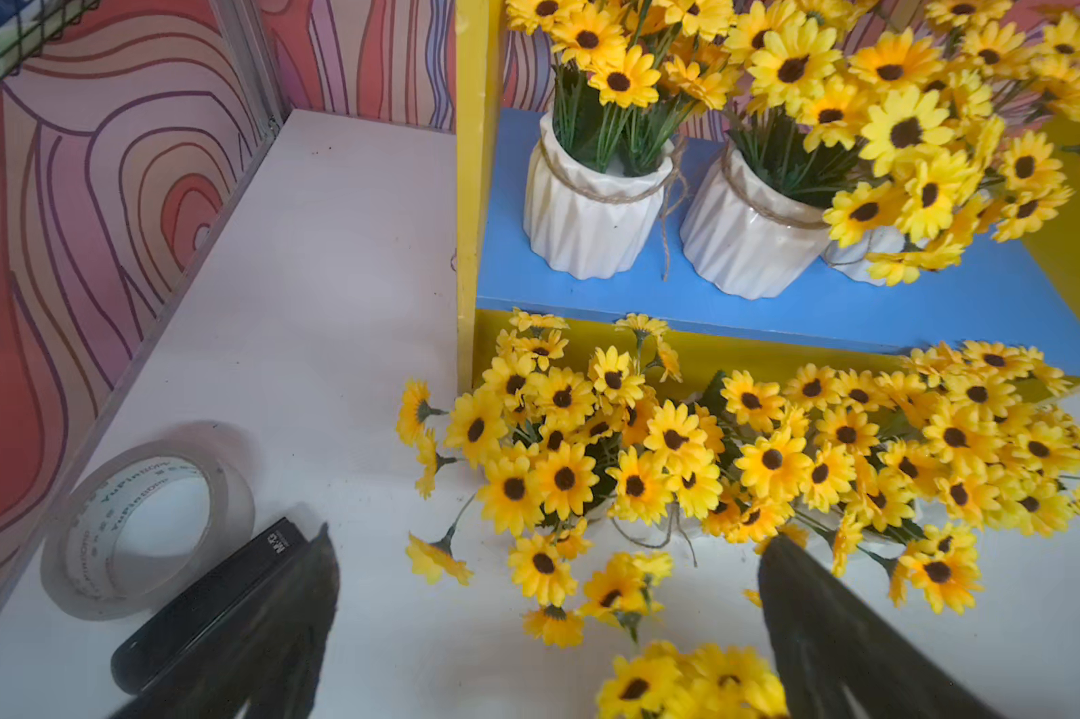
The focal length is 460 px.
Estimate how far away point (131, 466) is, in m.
0.299
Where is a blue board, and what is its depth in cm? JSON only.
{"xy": [992, 300], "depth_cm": 36.9}
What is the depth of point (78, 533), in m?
0.278
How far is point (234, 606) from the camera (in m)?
0.272
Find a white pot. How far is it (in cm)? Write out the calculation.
Location: (749, 252)
Opposite edges: (696, 194), (800, 273)
Size in pixels = √((800 − 696)² + (273 − 194)²) = 131 px
True size ≈ 8.4 cm
Depth = focal length × true size ÷ size in pixels = 460 × 8.4 ÷ 131 = 29.5 cm
